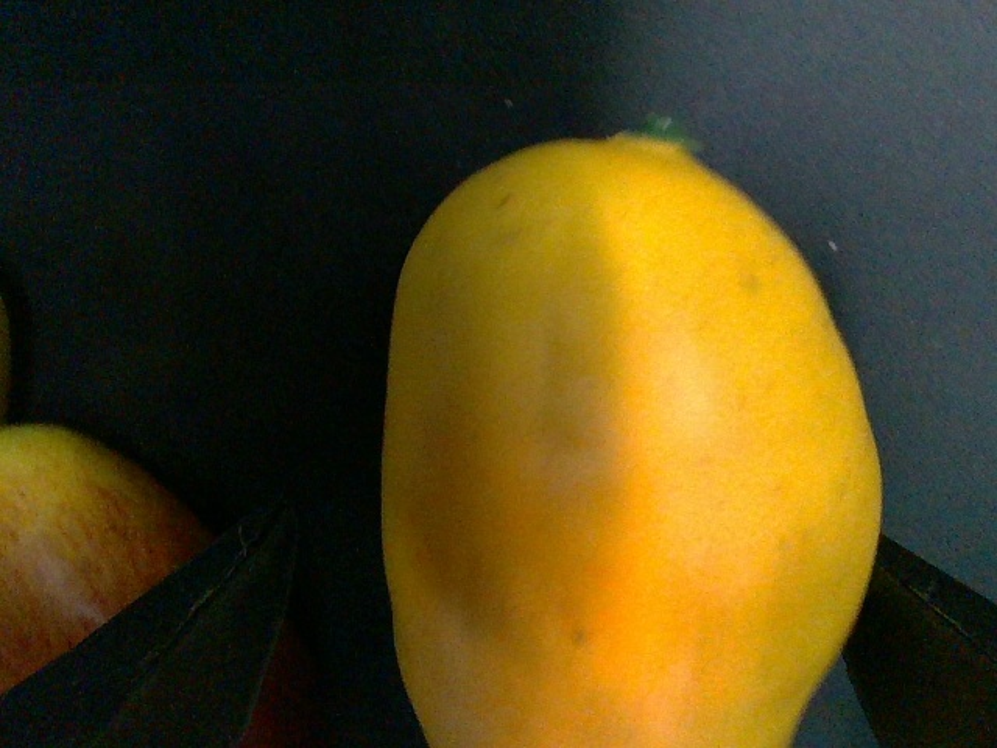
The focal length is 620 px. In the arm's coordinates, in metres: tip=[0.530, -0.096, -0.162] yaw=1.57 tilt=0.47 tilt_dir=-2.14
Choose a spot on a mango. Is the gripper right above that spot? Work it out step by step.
Mango: at (623, 452)
Going straight down, the gripper lands at: (547, 520)
Error right in the image ≈ 0.017 m
Error up in the image ≈ 0.026 m
Image right, in the arm's axes = (cos(yaw), sin(yaw)) = (cos(1.57), sin(1.57)) = (0.001, 1.000)
Image up, in the arm's axes = (-sin(yaw), cos(yaw)) = (-1.000, 0.001)
Move = error right * image right + error up * image up = 0.017 * (0.001, 1.000) + 0.026 * (-1.000, 0.001) = (-0.026, 0.017) m
New position = tip + move = (0.530, -0.096) + (-0.026, 0.017) = (0.504, -0.079) m
Distance to move = sqrt((-0.026)^2 + 0.017^2) = 0.031 m
Lined up (within 0.02 m)? 0.031 >= 0.02, so no
